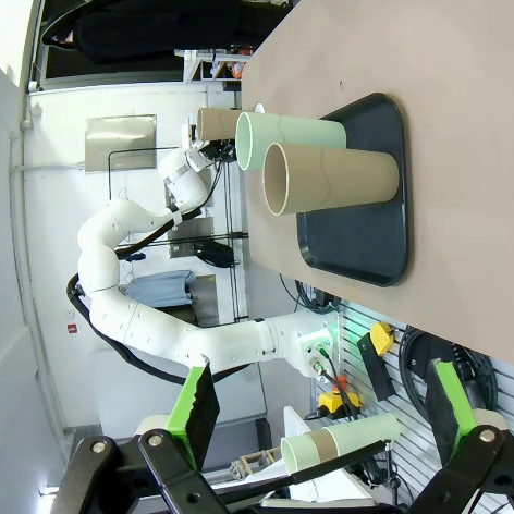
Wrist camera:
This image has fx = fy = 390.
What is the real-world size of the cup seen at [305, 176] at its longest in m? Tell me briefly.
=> The actual length of the cup seen at [305, 176] is close to 0.172 m.
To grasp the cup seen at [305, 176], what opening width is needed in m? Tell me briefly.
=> For the cup seen at [305, 176], the width is 0.070 m.
